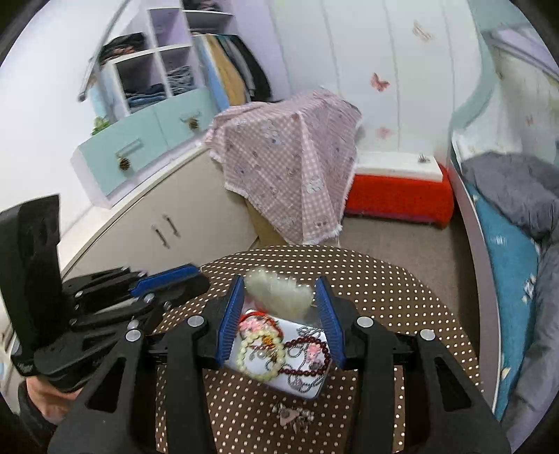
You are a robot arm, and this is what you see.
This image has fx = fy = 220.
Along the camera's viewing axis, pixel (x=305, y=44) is 102.1 centimetres out.
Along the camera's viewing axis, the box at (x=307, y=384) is 19.5 centimetres out.
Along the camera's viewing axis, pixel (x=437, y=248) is 104.1 centimetres out.
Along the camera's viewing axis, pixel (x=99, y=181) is 58.7 centimetres out.
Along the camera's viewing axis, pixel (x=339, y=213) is 110.2 centimetres out.
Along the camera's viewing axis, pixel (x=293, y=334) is 24.9 centimetres out.
